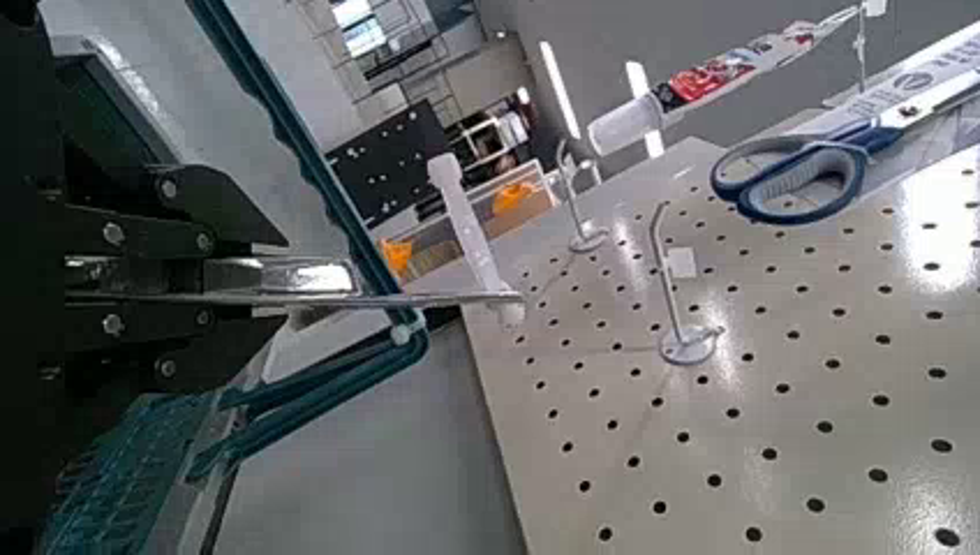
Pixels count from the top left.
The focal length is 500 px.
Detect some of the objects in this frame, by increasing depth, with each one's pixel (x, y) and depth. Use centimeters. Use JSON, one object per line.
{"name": "white pegboard", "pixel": [837, 410], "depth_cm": 23.9}
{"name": "blue-handled scissors", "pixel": [756, 172], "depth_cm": 27.9}
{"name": "black perforated panel", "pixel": [382, 169], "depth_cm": 439.7}

